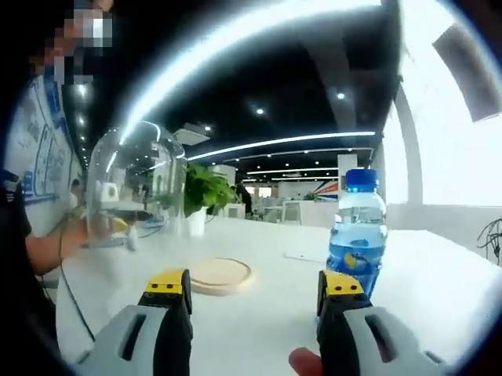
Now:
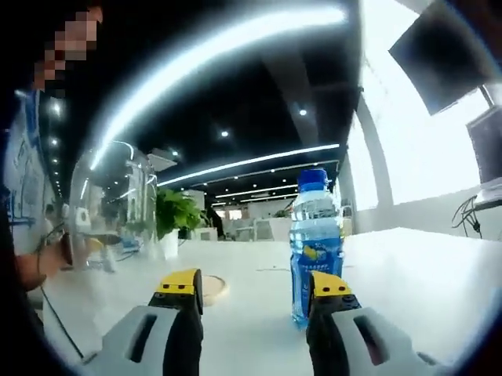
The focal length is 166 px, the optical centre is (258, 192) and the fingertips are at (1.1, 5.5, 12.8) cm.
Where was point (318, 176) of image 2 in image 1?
[368, 178]
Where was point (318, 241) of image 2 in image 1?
[360, 250]
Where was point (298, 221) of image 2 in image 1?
[342, 223]
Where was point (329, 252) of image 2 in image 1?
[369, 263]
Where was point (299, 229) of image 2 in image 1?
[340, 231]
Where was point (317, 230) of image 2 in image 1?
[359, 236]
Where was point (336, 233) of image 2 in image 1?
[378, 241]
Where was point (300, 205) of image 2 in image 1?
[349, 209]
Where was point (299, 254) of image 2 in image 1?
[338, 260]
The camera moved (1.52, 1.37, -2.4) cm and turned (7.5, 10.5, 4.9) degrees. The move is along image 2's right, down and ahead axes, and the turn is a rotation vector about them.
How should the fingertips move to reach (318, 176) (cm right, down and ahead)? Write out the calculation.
Match in image 1: (368, 178)
Lens distortion: too large to triangulate
Depth ≈ 19.1 cm
Right of the camera ≈ 7.3 cm
Down from the camera ≈ -1.9 cm
Offset = (right, down, depth) - fingertips = (7.3, -1.9, 19.1) - (1.1, 5.5, 12.8) = (6.2, -7.4, 6.3) cm
Between the fingers? no
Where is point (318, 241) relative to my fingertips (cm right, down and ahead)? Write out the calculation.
Match in image 1: (360, 250)
Lens distortion: too large to triangulate
Depth ≈ 16.4 cm
Right of the camera ≈ 6.5 cm
Down from the camera ≈ 5.3 cm
Offset = (right, down, depth) - fingertips = (6.5, 5.3, 16.4) - (1.1, 5.5, 12.8) = (5.4, -0.2, 3.6) cm
Between the fingers? no
